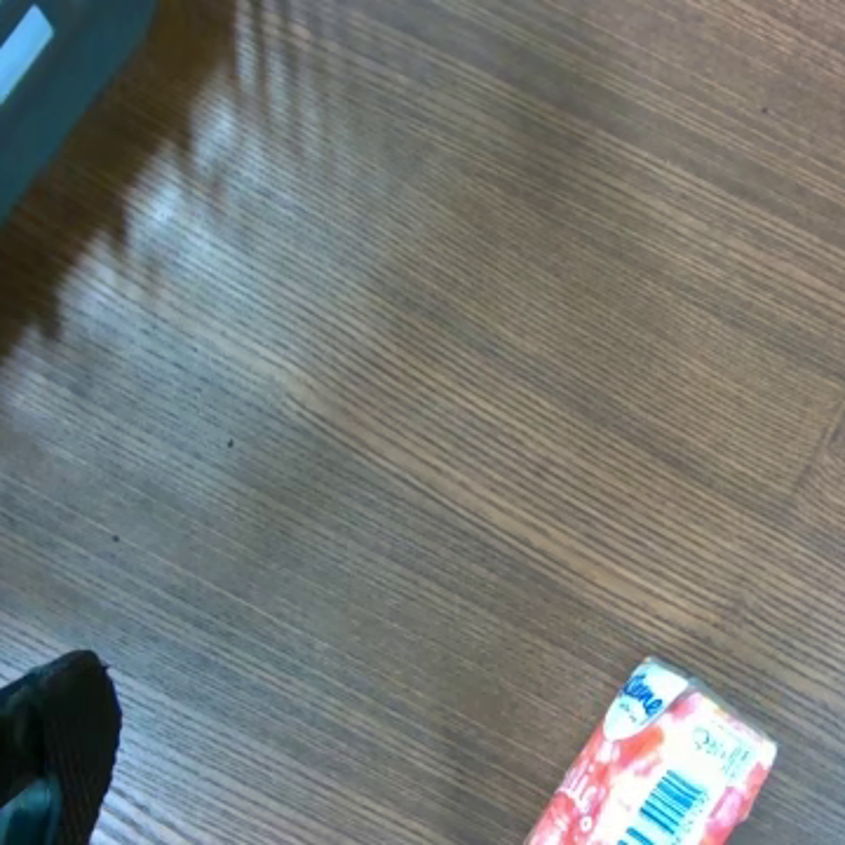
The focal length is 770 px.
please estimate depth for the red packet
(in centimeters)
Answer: 18.8
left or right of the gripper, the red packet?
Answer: right
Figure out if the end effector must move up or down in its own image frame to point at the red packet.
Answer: down
